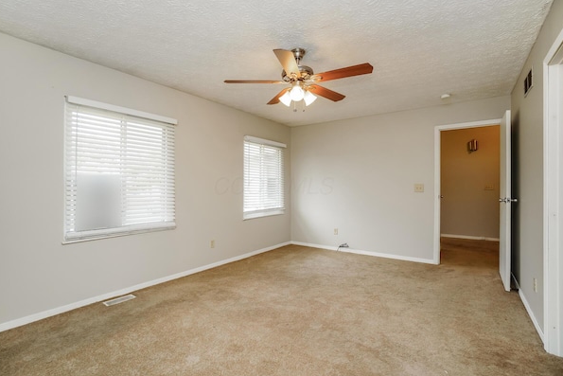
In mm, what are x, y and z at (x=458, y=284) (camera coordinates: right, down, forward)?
(2140, 1170, 3548)

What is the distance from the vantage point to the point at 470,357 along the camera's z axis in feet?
6.73

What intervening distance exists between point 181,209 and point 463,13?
351cm

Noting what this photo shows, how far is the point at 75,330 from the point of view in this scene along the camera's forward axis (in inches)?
92.1

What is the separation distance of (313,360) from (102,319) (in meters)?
1.90

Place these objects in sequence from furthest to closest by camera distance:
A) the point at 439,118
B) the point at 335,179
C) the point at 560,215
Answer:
the point at 335,179
the point at 439,118
the point at 560,215

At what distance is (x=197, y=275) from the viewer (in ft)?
12.6

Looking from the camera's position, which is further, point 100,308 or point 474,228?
point 474,228

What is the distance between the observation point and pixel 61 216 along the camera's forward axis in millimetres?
2662

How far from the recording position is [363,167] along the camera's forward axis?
514 cm

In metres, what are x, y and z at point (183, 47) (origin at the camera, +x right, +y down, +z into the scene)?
(-0.91, -1.29, 2.61)

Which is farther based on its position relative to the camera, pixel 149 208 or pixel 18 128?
pixel 149 208

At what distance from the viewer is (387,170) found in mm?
4919

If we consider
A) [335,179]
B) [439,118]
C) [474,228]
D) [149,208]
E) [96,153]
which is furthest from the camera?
[474,228]

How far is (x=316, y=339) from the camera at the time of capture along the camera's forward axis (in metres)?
2.25

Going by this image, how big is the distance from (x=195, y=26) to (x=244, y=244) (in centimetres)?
340

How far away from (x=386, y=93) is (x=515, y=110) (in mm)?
1521

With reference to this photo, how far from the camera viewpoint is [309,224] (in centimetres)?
574

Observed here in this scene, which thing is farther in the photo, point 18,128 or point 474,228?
point 474,228

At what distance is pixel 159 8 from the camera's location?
2.02 m

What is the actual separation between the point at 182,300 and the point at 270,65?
262 centimetres

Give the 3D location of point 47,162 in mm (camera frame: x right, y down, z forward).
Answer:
(-2158, -235, 2579)

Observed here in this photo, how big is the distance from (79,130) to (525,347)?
4235mm
